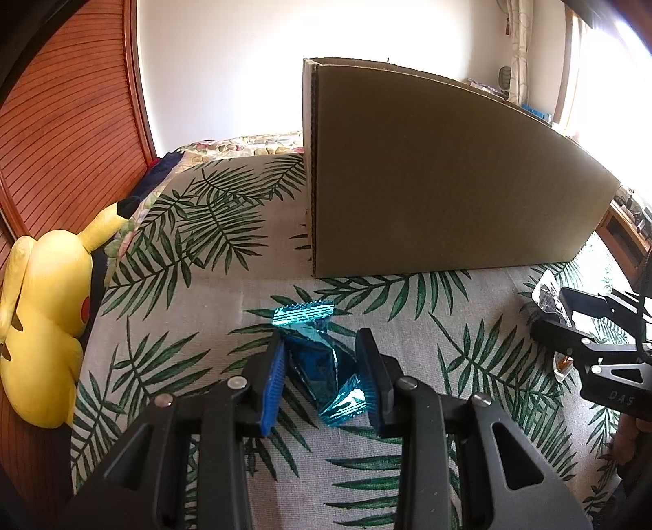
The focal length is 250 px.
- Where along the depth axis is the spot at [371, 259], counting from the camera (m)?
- The depth is 0.148 meters.
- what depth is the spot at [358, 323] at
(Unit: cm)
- Somewhere near 13.8 centimeters.
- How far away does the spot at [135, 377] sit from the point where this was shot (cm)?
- 10.5 centimeters.
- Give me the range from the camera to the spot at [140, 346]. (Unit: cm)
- Approximately 11.8 centimeters.
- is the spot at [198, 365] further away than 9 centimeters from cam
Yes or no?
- yes
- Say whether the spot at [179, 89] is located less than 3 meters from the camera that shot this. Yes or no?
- yes
